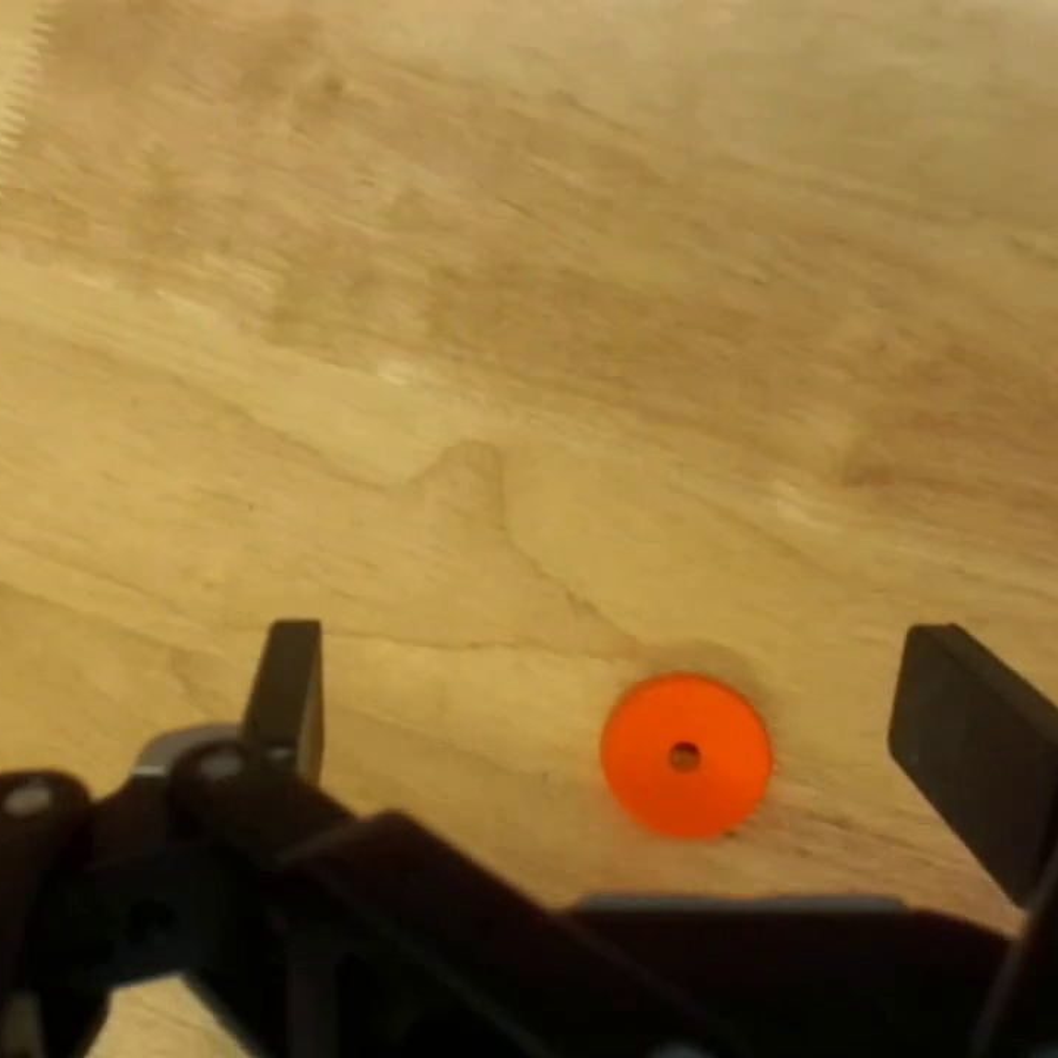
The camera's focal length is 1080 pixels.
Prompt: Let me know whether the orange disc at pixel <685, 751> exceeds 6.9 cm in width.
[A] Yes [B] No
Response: B

